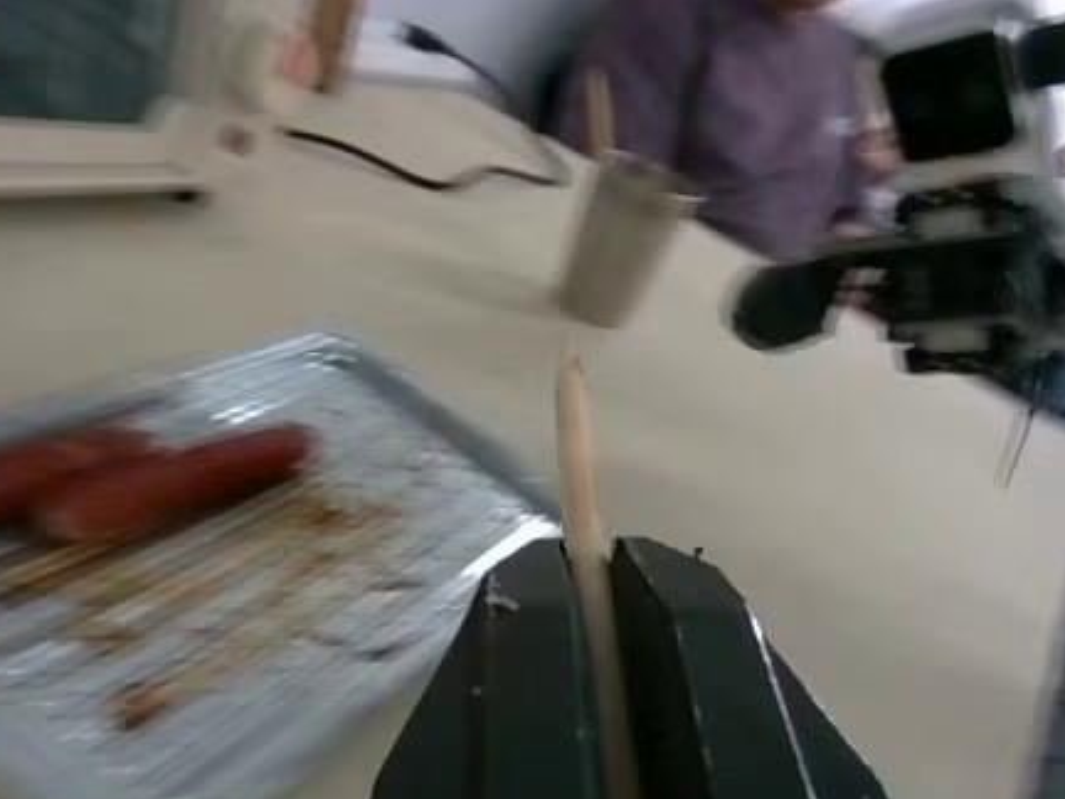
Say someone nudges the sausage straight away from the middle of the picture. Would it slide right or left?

Left

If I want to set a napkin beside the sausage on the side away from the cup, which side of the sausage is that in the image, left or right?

Left

